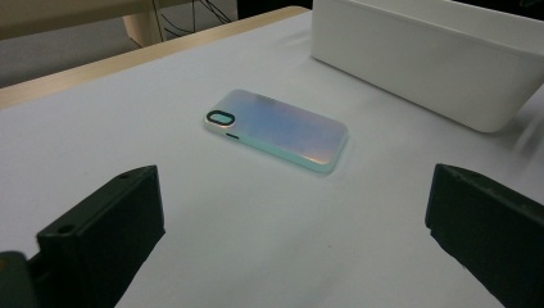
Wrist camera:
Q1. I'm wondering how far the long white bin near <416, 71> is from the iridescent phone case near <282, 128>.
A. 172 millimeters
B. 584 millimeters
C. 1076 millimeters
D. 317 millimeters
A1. A

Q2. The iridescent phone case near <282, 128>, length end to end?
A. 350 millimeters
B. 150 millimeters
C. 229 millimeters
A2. B

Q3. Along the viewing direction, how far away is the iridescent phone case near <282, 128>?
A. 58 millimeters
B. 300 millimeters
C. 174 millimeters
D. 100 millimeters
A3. B

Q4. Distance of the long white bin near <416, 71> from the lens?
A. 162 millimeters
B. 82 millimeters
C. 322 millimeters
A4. C

